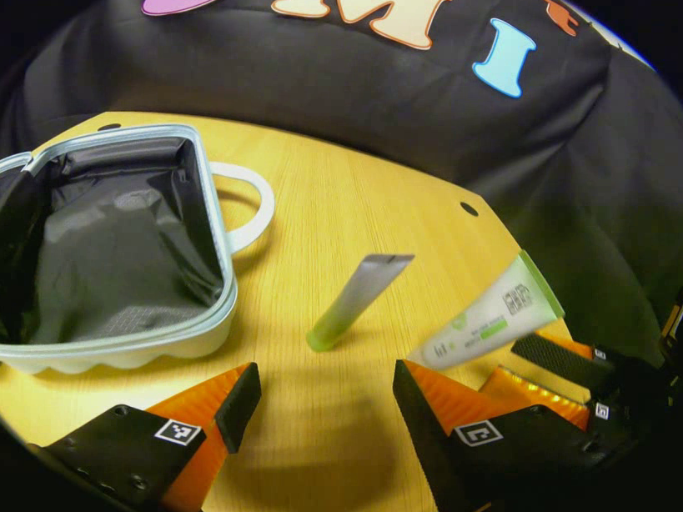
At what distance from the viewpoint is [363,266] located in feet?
0.454

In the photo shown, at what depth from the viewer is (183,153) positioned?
0.278 meters

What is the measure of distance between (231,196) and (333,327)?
229 mm

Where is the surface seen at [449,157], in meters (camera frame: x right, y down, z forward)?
(0.279, -0.288, 0.605)

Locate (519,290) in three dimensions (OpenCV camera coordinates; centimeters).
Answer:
(12.3, 2.7, 15.3)

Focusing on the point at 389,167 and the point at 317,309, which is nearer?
the point at 317,309

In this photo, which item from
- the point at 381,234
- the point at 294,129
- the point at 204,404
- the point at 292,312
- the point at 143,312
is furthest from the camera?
the point at 294,129

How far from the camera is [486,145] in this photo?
1.896ft

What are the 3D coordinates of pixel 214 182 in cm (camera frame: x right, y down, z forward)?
(-16.7, -11.2, 31.3)

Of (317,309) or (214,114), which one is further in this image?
(214,114)

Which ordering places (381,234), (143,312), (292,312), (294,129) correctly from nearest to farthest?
(143,312) < (292,312) < (381,234) < (294,129)

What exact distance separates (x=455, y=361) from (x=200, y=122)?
63.8 centimetres

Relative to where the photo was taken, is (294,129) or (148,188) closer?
(148,188)

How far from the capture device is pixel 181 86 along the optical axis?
38.8cm

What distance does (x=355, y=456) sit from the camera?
0.150 m

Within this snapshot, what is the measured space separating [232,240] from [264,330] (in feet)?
0.294

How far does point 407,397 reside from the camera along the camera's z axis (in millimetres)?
114

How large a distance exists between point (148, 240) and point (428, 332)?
306 mm

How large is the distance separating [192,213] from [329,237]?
16.5cm

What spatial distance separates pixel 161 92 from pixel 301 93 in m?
0.331

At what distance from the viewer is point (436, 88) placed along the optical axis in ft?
1.509

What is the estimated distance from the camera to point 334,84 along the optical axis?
0.448 meters

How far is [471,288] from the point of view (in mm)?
363
